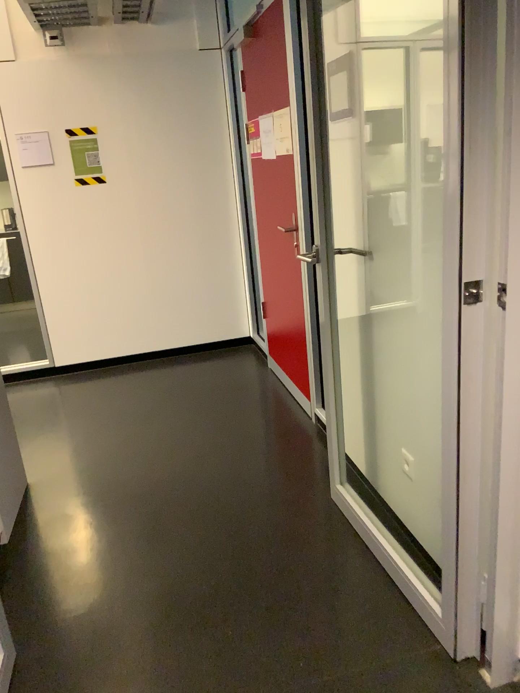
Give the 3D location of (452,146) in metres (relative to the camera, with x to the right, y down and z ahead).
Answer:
(0.41, -0.41, 1.23)

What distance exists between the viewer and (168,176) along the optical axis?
163 inches

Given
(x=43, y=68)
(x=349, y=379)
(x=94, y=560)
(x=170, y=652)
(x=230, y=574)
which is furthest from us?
(x=43, y=68)

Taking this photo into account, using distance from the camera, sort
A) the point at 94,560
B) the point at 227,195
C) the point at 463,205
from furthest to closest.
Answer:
the point at 227,195 > the point at 94,560 > the point at 463,205

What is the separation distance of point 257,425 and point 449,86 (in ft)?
7.43

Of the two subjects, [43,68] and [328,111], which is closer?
[328,111]

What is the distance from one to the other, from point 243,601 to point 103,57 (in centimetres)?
349

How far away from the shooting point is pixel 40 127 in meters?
3.85

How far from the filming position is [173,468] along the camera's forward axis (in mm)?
2807

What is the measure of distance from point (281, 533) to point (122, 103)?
3087 mm

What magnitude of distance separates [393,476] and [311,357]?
97cm

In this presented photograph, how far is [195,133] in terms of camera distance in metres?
4.10

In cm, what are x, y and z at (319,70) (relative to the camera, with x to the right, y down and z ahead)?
(20, -90, 193)

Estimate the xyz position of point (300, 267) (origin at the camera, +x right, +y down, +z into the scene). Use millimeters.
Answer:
(207, -352, 2857)

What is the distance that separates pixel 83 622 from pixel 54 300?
275cm

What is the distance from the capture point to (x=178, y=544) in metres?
2.23

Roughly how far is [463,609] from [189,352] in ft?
10.5

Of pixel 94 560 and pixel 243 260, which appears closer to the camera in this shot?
pixel 94 560

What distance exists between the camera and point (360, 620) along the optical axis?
1.79m

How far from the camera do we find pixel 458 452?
145 centimetres

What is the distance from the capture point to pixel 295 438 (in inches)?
117

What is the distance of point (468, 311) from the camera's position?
4.32ft

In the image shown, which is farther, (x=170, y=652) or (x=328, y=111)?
(x=328, y=111)
